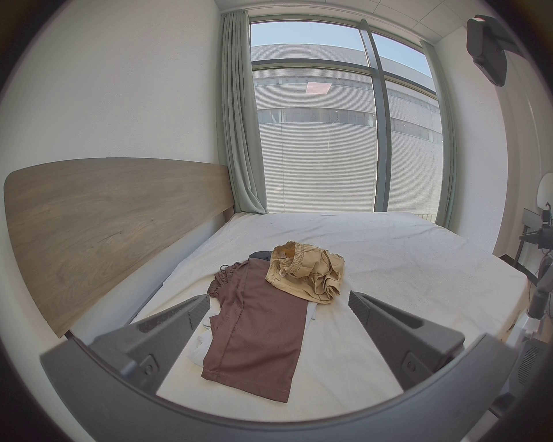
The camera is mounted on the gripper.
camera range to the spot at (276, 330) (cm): 30
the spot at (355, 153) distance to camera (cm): 141
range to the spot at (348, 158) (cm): 143
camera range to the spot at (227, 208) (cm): 130
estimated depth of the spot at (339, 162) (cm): 145
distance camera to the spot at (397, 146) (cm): 125
